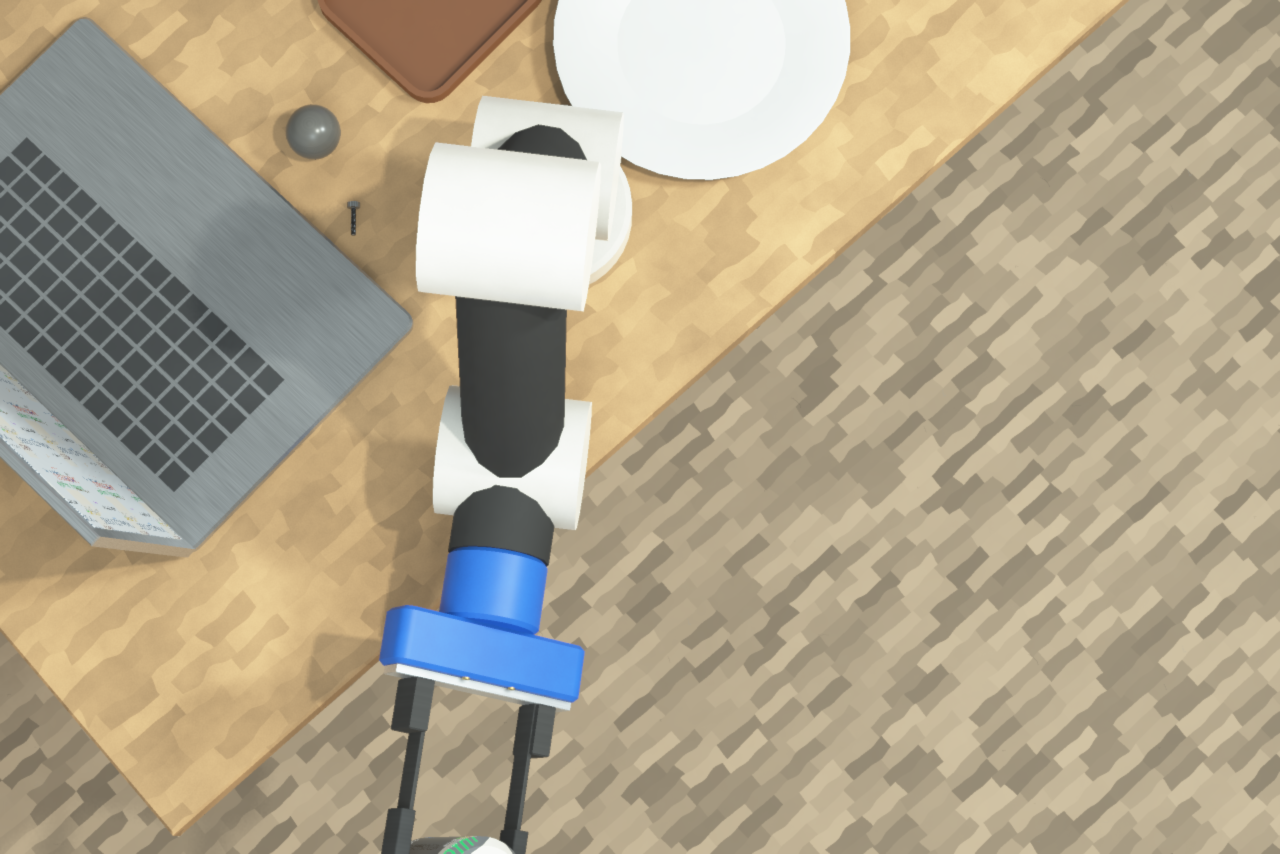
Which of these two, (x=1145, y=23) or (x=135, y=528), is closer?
(x=135, y=528)

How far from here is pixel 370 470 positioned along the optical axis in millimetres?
1622

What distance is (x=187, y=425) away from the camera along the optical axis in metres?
1.615

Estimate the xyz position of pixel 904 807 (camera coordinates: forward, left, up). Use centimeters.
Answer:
(243.2, -28.3, -40.6)

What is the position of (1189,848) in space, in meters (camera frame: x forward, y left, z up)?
(2.424, -0.585, -0.449)

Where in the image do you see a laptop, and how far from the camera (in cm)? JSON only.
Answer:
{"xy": [159, 306], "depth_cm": 163.1}

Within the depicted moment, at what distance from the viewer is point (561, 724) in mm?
2448

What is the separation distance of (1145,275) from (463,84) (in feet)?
3.644

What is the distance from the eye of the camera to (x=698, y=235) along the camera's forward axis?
5.426 ft

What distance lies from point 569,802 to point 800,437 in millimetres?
470

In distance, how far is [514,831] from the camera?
1475mm

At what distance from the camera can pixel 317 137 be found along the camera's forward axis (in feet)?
5.344

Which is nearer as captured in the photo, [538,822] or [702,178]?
[702,178]

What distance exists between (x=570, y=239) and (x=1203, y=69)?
150.4 cm

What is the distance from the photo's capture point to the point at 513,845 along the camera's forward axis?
57.95 inches

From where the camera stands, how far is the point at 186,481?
1609mm

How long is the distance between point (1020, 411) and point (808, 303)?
0.861ft

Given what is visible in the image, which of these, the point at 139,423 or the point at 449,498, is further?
the point at 139,423
